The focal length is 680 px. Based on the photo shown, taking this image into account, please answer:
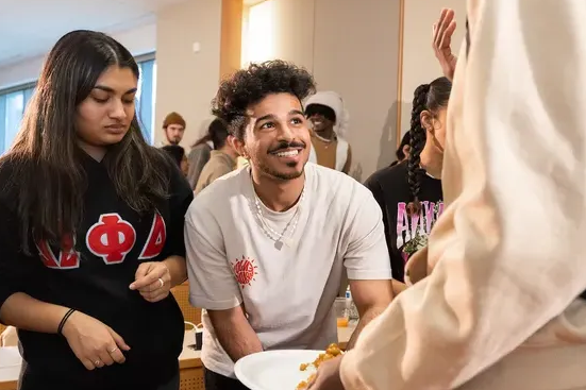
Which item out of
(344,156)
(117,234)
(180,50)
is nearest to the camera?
(117,234)

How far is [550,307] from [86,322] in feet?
4.13

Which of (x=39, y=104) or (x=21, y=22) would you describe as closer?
(x=39, y=104)

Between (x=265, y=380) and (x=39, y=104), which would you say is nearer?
(x=265, y=380)

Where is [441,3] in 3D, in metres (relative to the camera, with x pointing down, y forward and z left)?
(-1.33, 4.71, -1.04)

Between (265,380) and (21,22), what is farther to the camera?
(21,22)

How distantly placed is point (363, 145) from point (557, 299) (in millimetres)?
4841

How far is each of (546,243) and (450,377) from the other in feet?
0.56

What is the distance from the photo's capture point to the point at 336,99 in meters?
5.42

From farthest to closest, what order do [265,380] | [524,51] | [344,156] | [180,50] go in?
[180,50], [344,156], [265,380], [524,51]

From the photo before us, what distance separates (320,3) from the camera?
19.2 feet

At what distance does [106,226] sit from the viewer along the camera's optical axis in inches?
69.1

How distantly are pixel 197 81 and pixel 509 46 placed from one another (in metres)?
6.64

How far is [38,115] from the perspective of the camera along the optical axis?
1794 mm

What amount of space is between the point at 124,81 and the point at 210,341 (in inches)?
29.3

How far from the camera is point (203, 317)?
1.91m

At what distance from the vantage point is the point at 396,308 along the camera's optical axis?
727mm

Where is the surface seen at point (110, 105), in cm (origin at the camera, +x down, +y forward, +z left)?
(-22, 177, 45)

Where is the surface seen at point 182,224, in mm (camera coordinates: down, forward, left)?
(84, 1927, 301)

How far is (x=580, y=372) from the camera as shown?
67 cm

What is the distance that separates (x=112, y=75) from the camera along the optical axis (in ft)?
5.76

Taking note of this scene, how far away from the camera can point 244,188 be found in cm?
194

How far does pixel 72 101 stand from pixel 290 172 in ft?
1.88
